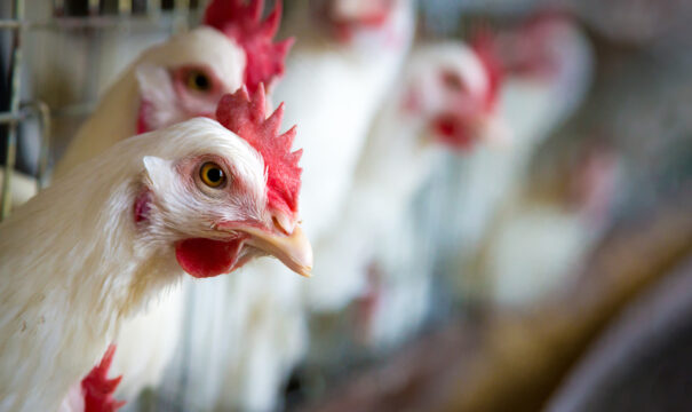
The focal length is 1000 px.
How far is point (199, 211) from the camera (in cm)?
21.9
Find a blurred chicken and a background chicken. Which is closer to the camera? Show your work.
Blurred chicken: at (529, 117), depth ≈ 63.4 cm
Background chicken: at (387, 198), depth ≈ 49.1 cm
Comparison: 49.1 < 63.4
Answer: background chicken
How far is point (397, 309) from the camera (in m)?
0.580
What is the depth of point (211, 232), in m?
0.221
